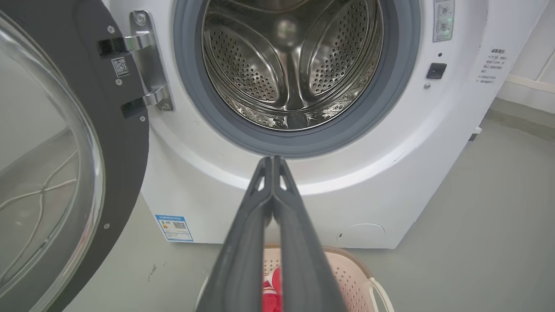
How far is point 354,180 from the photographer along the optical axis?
42.0cm

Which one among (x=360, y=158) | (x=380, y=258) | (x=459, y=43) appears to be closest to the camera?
(x=459, y=43)

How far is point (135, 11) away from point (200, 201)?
13.78 inches

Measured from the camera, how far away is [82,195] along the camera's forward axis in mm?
216

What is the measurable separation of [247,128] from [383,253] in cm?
50.6

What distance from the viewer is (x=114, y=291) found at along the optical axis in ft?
1.626

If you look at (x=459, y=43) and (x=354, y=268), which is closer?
(x=459, y=43)

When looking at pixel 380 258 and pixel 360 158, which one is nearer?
pixel 360 158

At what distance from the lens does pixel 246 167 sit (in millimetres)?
430

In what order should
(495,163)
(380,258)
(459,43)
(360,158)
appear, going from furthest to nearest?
(495,163) > (380,258) > (360,158) > (459,43)

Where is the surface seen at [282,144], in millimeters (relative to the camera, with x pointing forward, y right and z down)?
(404, 14, -11)

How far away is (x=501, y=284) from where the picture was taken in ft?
1.629

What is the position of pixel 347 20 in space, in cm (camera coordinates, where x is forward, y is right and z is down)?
(61.6, 21.1, -38.2)

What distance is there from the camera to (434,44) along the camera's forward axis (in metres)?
0.287

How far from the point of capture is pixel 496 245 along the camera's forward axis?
1.915 feet

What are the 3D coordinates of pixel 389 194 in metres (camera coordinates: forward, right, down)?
(0.436, 0.234, 0.091)

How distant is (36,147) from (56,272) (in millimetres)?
126

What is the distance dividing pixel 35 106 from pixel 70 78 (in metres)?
0.041

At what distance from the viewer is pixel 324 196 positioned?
442 mm

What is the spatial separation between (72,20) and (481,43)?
47.6cm

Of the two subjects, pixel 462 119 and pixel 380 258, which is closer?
pixel 462 119

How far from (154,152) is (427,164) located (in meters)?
0.499

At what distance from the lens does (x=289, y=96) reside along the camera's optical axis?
2.482ft
